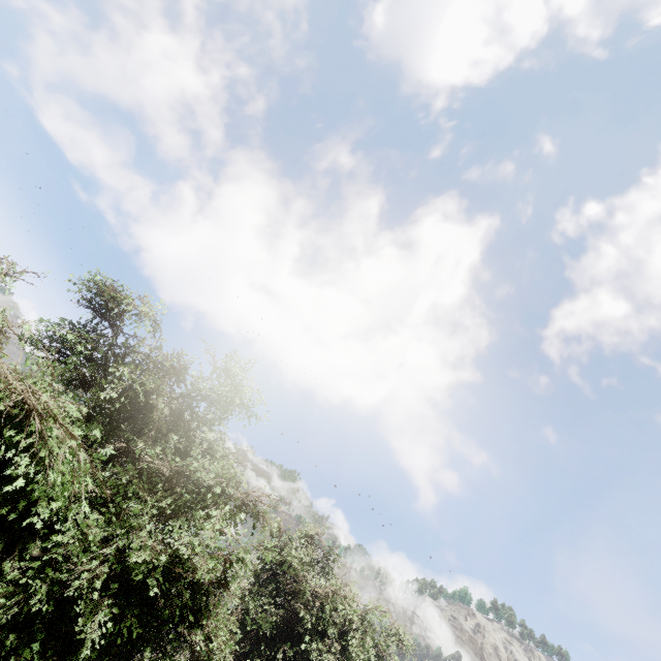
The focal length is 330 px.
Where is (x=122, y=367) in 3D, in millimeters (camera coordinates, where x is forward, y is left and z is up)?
(4898, 3084, -543)

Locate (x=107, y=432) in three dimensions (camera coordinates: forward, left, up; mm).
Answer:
(5016, 3378, -1544)

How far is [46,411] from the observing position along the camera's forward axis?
271cm

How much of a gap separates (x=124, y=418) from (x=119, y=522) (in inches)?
68.9

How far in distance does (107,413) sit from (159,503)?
1550 mm

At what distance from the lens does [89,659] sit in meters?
4.06

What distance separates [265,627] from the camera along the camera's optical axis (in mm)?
8320

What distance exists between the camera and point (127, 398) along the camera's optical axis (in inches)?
199

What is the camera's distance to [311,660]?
26.7 feet

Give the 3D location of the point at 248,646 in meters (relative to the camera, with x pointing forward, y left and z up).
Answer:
(8.72, 2.17, -8.32)

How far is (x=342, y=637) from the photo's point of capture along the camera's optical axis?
9.06 metres

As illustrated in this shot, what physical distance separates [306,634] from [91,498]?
7.18 m

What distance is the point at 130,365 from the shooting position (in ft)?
17.1

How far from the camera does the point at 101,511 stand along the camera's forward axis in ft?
16.0

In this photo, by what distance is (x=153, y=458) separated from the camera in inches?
193
